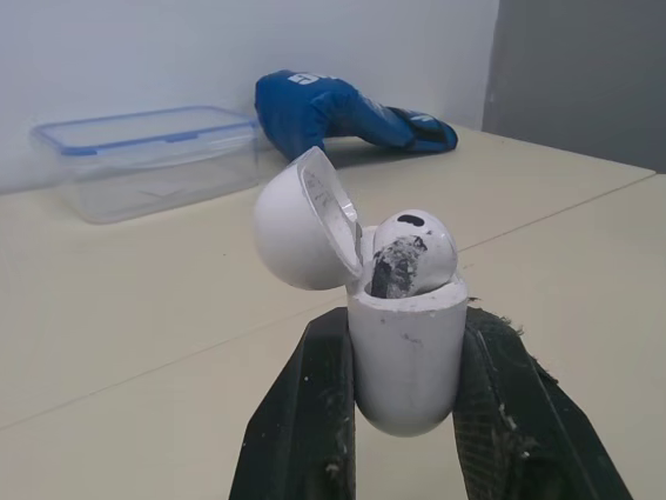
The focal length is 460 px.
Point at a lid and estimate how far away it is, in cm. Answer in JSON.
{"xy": [115, 130], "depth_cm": 47.3}
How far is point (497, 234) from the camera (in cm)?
41.7
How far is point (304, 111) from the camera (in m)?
0.519
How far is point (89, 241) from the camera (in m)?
0.408
